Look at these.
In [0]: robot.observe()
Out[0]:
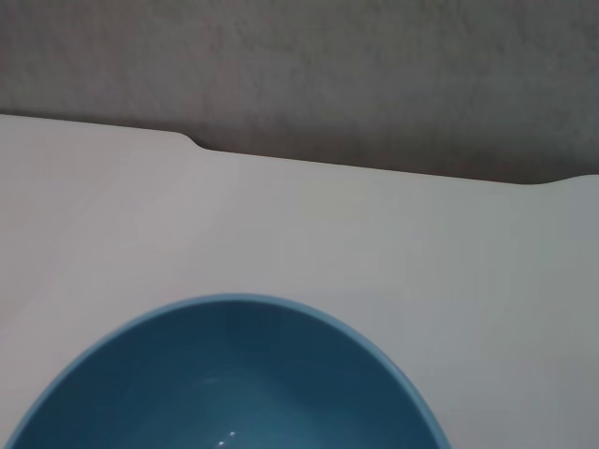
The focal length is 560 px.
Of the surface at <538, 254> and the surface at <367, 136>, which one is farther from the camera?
the surface at <367, 136>
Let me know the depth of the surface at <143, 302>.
about 435 mm
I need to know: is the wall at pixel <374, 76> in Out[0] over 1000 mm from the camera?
no
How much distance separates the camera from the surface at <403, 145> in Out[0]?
about 522 mm
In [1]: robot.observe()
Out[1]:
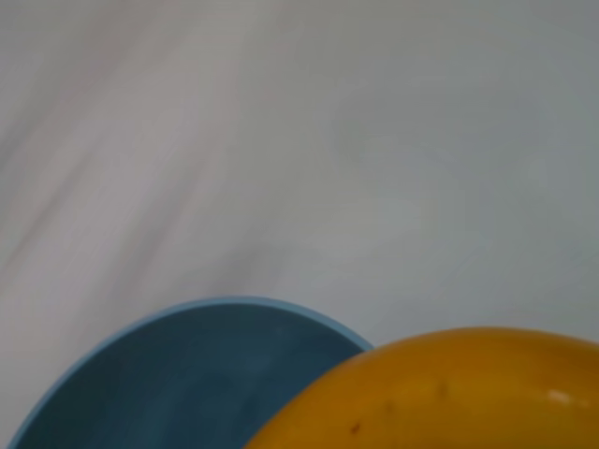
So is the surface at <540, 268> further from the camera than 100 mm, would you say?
yes
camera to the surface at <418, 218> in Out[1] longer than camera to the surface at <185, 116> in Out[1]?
no
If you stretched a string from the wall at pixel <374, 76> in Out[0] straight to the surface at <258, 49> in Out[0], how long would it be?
about 111 mm
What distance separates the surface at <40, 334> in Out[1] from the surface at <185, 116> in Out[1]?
about 160 mm
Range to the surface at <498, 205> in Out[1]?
about 269 mm
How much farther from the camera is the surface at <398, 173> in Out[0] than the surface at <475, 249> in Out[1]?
238 mm
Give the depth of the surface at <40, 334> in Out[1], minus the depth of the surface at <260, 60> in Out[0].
-203 mm
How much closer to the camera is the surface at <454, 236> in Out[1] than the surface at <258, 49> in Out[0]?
250 mm
